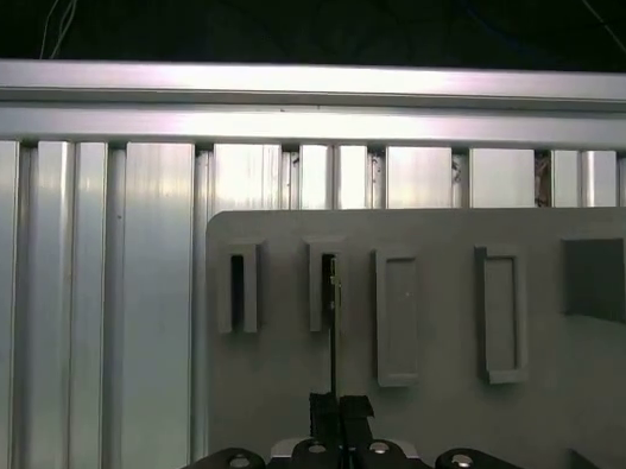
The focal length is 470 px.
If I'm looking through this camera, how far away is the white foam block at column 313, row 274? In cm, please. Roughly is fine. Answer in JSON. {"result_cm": null}
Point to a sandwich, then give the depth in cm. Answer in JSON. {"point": null, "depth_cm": null}
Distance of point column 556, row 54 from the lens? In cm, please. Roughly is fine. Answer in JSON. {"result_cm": 108}
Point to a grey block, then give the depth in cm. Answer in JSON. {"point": [317, 285], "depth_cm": 19}
